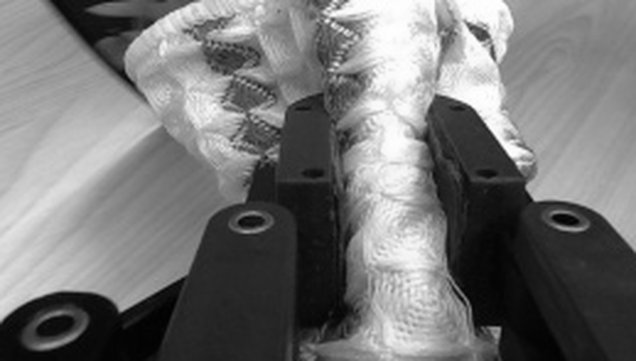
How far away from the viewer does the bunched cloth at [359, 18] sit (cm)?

10.3

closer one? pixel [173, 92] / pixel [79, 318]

pixel [79, 318]

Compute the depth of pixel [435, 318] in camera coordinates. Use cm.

8.1

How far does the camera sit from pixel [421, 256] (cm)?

8.7

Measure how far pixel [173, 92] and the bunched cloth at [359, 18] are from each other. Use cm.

6.0

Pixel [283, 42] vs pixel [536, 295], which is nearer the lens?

pixel [536, 295]

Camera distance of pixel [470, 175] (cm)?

8.1

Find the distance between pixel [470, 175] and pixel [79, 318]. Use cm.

5.7

